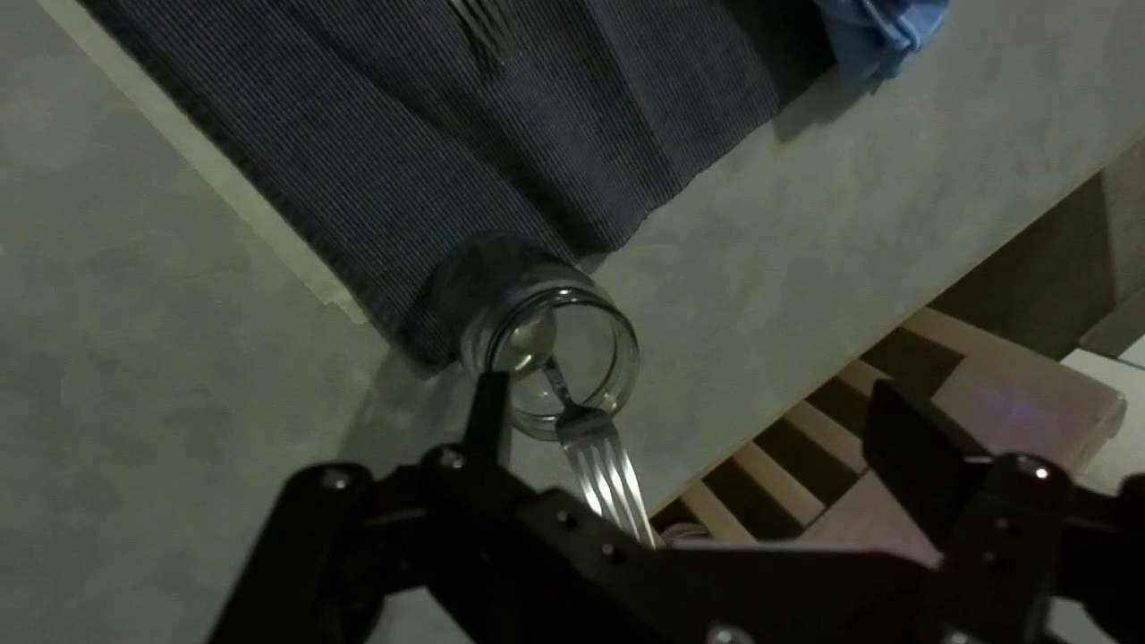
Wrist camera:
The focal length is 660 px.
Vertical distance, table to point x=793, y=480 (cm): 1.6
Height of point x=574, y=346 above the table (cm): 12.3
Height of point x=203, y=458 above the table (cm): 0.0
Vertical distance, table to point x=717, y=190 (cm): 0.0
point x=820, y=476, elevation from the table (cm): 2.0
